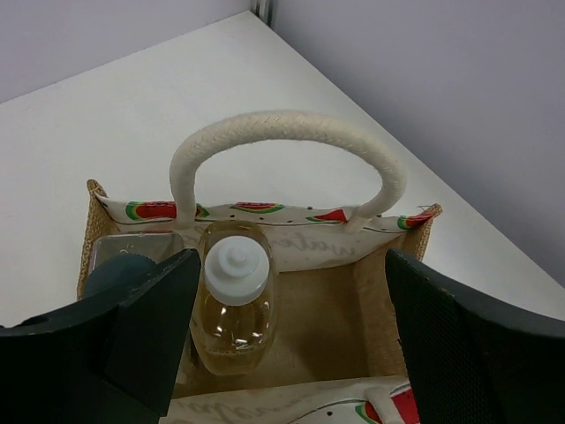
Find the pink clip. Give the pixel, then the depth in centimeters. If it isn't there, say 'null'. null
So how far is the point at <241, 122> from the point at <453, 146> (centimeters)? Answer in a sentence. It comes to 41.1 centimeters.
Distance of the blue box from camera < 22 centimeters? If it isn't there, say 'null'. null
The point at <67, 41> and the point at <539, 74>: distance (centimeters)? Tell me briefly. Close to 50.3 centimeters.
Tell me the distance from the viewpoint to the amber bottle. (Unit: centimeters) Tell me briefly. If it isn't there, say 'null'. Estimated at 17.2 centimeters.
